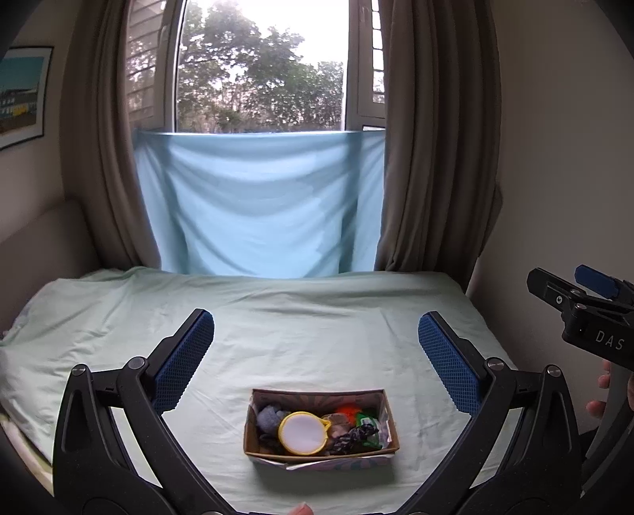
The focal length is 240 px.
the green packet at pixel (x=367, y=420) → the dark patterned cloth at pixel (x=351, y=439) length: 0.064 metres
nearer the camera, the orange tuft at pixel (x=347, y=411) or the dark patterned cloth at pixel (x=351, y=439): The dark patterned cloth
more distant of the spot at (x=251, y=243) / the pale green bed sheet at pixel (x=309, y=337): The spot at (x=251, y=243)
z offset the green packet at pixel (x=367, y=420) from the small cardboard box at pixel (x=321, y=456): 0.067 metres
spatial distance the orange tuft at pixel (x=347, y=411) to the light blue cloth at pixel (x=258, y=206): 0.935 metres
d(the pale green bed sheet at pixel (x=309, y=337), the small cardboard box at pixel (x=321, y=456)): 0.424 metres
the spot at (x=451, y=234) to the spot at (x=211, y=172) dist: 1.175 metres
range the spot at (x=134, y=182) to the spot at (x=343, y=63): 1.171 metres
